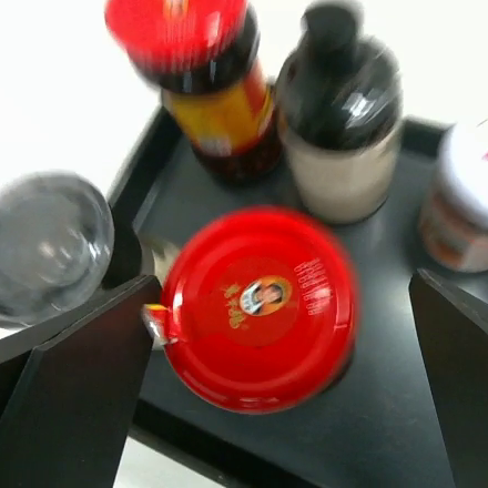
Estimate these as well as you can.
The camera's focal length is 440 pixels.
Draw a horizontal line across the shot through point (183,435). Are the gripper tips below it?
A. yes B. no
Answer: B
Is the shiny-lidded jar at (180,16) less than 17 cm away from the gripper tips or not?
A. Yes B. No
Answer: A
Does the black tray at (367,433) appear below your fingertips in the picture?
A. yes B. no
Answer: A
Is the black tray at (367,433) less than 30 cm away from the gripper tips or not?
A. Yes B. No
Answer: A
